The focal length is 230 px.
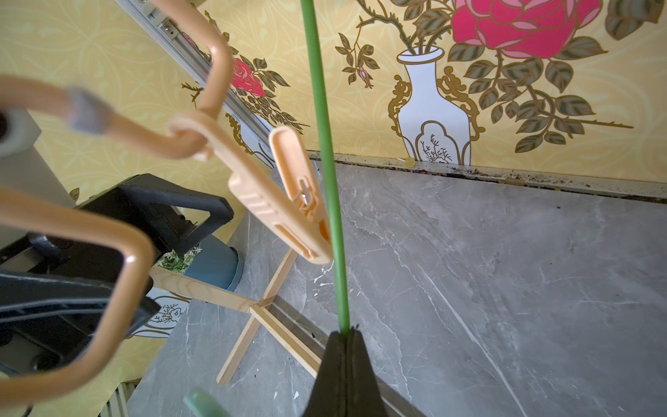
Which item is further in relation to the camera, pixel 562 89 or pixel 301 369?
pixel 301 369

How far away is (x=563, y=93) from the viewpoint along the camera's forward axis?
28.9cm

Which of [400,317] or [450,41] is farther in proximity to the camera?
[400,317]

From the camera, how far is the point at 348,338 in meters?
0.086

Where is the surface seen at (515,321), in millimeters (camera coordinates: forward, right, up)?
(299, 222, -133)

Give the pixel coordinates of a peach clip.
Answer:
(288, 202)

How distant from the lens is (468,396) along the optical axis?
0.939ft

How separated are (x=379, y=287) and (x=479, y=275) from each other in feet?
0.499

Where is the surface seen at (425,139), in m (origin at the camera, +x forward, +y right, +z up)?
(0.455, 0.165, 0.127)

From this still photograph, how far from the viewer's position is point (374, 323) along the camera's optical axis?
0.379 meters

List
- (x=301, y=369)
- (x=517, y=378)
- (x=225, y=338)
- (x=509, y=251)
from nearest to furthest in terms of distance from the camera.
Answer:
(x=517, y=378) < (x=509, y=251) < (x=301, y=369) < (x=225, y=338)

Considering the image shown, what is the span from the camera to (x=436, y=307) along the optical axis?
0.349 meters

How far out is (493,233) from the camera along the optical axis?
36.1 cm

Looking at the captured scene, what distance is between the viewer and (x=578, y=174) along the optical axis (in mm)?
359

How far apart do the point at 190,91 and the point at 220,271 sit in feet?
1.396

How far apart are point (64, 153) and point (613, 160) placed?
0.927m

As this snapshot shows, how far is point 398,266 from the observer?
0.405 meters

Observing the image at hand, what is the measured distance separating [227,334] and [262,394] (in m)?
0.156
